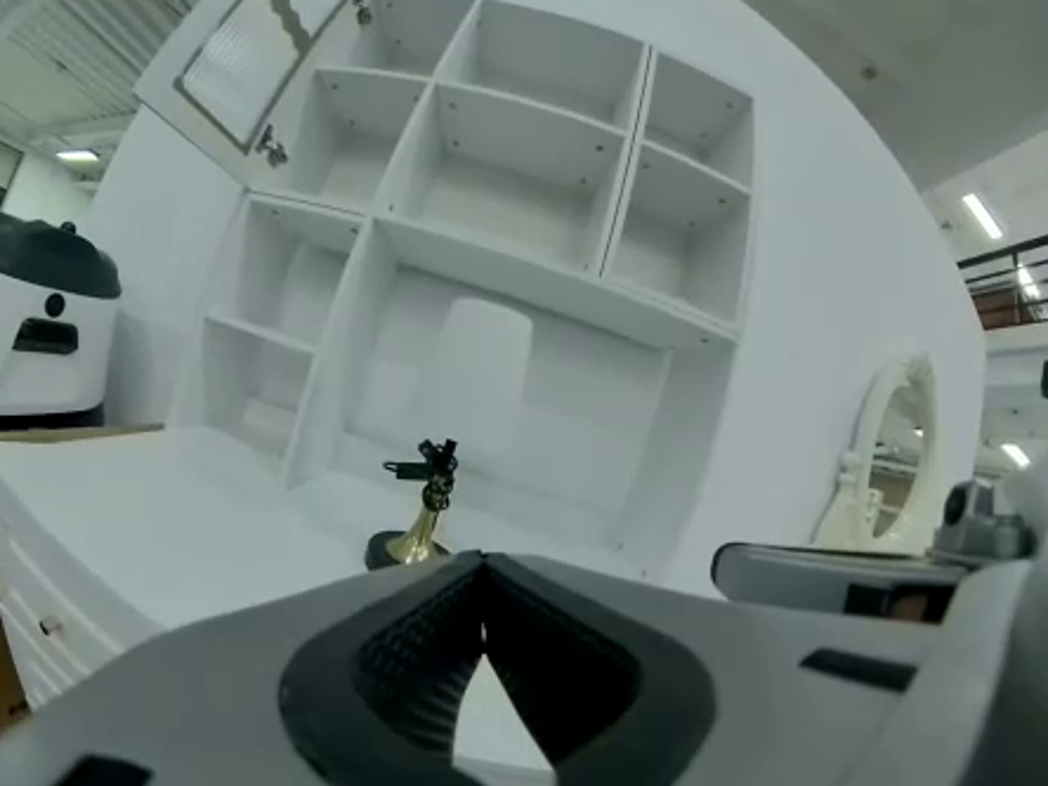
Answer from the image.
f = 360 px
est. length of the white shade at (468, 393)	17.0 cm
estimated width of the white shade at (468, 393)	12.1 cm
